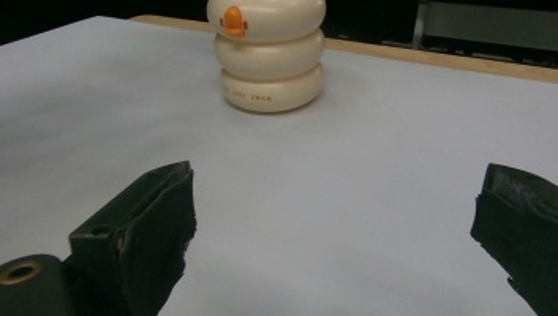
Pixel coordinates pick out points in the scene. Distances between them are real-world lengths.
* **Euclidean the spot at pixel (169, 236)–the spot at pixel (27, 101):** 38.1 centimetres
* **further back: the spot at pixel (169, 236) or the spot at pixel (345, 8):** The spot at pixel (345, 8)
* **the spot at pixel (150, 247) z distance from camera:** 7.2 centimetres
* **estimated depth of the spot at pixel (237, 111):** 33.0 centimetres
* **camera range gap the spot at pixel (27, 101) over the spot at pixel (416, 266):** 18.8 centimetres
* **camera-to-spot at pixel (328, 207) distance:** 22.1 centimetres
